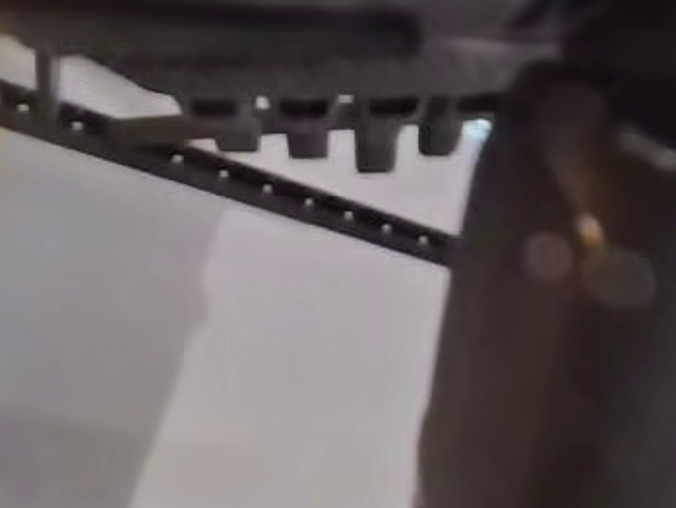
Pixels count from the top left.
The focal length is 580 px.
**What's the distance between the surface at column 95, row 57 and the surface at column 450, row 322?**
around 4.8 cm

**What's the distance between the surface at column 188, row 22 and the surface at column 531, row 392?**
around 4.6 cm

**What's the distance between the surface at column 481, row 404 and the surface at column 620, row 377?**
around 1.5 cm

**If I'm looking through this camera, how far away is the surface at column 450, row 322?**
around 6.5 cm

**Give the depth of the surface at column 95, row 57 relative to the camera.**
around 6.0 cm

